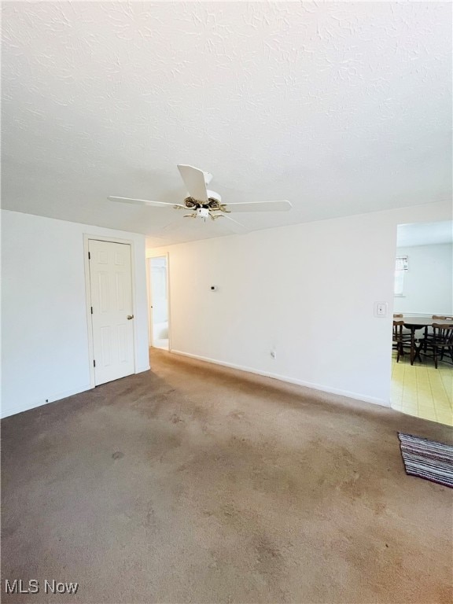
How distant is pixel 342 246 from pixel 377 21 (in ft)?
8.42

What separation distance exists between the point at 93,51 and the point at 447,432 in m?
3.87

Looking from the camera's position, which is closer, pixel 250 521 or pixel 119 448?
pixel 250 521

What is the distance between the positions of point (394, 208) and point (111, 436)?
12.8 ft

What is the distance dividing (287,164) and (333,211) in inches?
56.5

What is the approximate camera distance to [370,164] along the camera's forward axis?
6.05ft

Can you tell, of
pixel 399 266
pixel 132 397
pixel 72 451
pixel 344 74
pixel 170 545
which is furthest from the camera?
pixel 399 266

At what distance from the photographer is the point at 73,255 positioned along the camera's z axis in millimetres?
3410

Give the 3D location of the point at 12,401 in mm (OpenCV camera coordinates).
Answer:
(-2481, 1156, 2914)

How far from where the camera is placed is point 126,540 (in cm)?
148

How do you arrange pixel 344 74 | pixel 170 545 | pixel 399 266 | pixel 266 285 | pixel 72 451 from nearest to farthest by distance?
pixel 344 74, pixel 170 545, pixel 72 451, pixel 266 285, pixel 399 266

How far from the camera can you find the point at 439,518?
1609 millimetres

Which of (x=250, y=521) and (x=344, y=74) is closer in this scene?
(x=344, y=74)

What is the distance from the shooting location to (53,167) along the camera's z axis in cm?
186

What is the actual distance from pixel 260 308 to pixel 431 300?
15.0 feet

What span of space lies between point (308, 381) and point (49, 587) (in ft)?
10.4

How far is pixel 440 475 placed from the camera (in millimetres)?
1954

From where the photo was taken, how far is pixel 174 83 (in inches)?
44.0

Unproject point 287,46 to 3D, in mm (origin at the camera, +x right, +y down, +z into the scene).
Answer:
(233, -980, 960)

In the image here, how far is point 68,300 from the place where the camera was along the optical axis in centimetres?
337

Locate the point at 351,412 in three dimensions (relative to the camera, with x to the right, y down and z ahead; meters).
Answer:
(1.45, 1.27, 2.89)

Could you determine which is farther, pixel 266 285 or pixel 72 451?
pixel 266 285

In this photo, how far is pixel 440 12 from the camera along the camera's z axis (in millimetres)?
844
